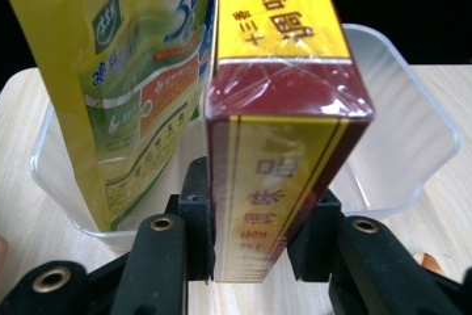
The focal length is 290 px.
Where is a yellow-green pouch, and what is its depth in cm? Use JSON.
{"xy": [131, 99], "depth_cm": 11.8}
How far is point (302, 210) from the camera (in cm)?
6.7
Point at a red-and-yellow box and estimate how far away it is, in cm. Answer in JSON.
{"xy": [282, 163], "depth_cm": 5.2}
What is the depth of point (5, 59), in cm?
86.6
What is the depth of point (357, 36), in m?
0.229
